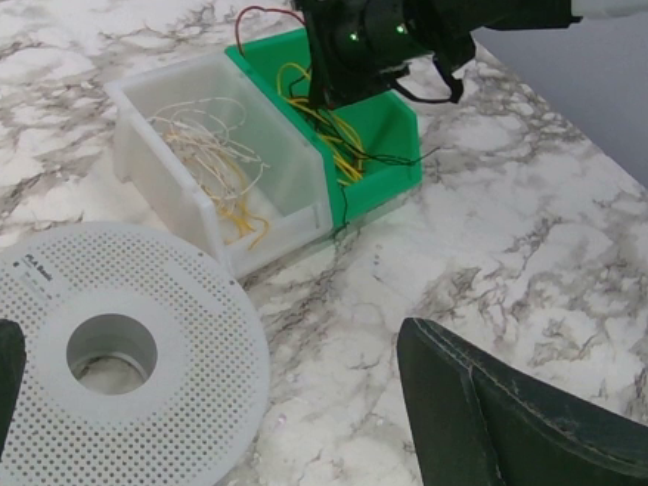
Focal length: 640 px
Of the two, the perforated grey spool at pixel x=111, y=290 and the white bin, which is closest to the camera?
perforated grey spool
Looking at the picture, what's the actual width of the white bin, in mm?
133
Roughly how long would you say the white bin is, in mm?
192
Checking: how far is the perforated grey spool at pixel x=111, y=290 from the white bin at pixel x=288, y=192, in mm?
202
